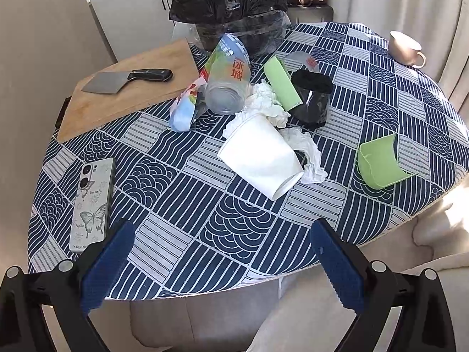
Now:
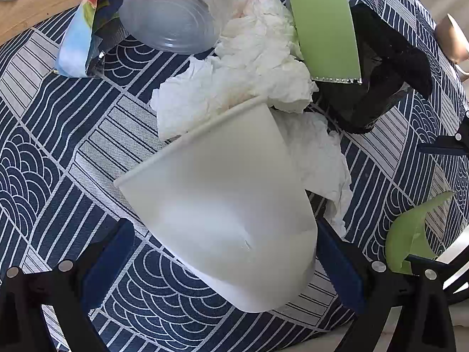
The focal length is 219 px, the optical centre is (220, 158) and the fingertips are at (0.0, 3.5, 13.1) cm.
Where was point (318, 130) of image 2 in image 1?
[295, 131]
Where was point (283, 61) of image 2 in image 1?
[271, 105]
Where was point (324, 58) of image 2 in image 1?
[287, 100]
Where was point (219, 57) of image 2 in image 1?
[246, 110]
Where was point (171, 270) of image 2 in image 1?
[238, 204]
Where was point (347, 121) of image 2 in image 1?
[308, 122]
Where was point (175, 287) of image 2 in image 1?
[241, 212]
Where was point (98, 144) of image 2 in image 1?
[198, 156]
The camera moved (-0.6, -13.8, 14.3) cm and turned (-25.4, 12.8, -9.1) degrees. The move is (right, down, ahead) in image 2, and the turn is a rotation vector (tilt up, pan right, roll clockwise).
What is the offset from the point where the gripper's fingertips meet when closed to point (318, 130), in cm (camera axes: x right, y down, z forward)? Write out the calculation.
Match in image 1: (295, 131)
Lens distortion: small
With the camera's turn undone = (295, 131) rotated by (25.4, -12.8, 9.1) degrees = (262, 35)
Shift in y = 35 - 130 = -95 px
Pixels from centre = 35 - 158 = -123 px
Depth = (focal length * move down - pixels from centre * move ahead) / shift = (219 * (-13.8) - (-123) * 14.3) / (-95) = (-3022.2 - (-1758.9)) / (-95) = -1263.3 / (-95) = 13.3 cm
Right of the camera ≈ 6.4 cm
Down from the camera ≈ -1.9 cm
From the fingertips = (right, down, depth) - fingertips = (6.4, -1.9, 13.3) - (0.0, 3.5, 13.1) = (6.4, -5.4, 0.2) cm
Between the fingers? no
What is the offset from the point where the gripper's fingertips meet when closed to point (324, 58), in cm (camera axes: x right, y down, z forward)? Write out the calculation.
Match in image 1: (287, 100)
Lens distortion: too large to triangulate
Depth ≈ 11.2 cm
Right of the camera ≈ 6.3 cm
Down from the camera ≈ -6.1 cm
From the fingertips = (right, down, depth) - fingertips = (6.3, -6.1, 11.2) - (0.0, 3.5, 13.1) = (6.3, -9.6, -1.9) cm
Between the fingers? no
